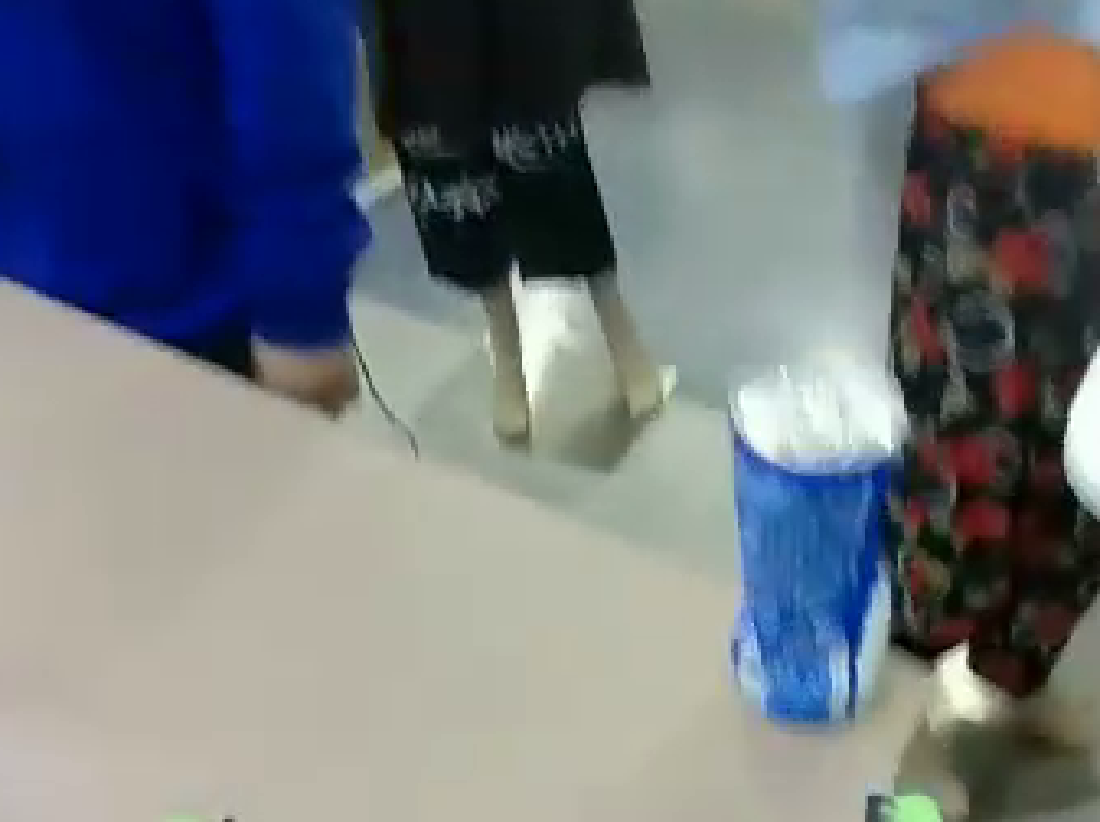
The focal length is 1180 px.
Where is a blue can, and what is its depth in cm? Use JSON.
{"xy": [820, 428], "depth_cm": 32.7}
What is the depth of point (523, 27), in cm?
151.2
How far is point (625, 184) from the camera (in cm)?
264.7
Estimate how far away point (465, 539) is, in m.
0.496
